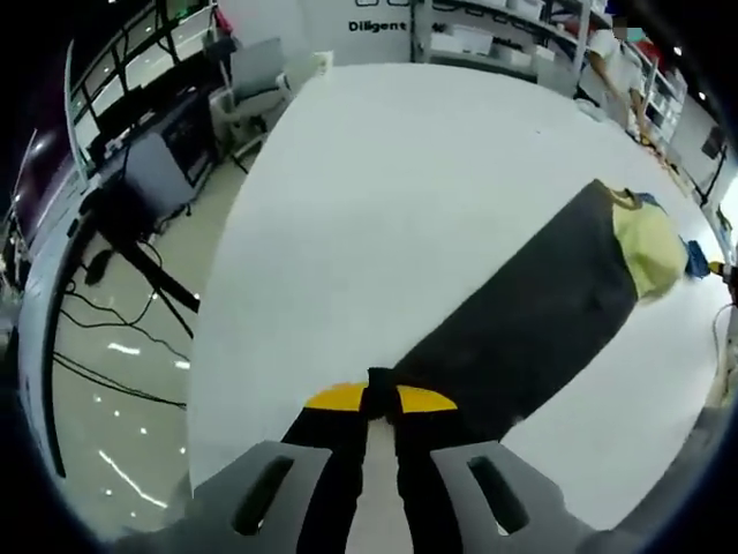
Input: If I drew a straight line from the surface at (528, 391) to the surface at (255, 114), how long would it be? [centimeters] Return JSON.
Output: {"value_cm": 205.4}
Input: Tell me whether the surface at (528, 391) is closer to the camera than the surface at (507, 255). Return JSON.
Output: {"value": true}
Input: The surface at (209, 149) — depth? [centimeters] Return JSON.
Output: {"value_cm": 155.7}
Input: The surface at (507, 255) and the surface at (379, 132): distance? [centimeters] Return JSON.
Output: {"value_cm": 24.5}
Input: How much further away from here is the surface at (379, 132) than the surface at (521, 399)? [centimeters] Return JSON.
Output: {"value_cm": 17.9}
Input: What is the distance between the camera and the surface at (255, 114)? [centimeters] Return JSON.
Output: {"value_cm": 138.4}
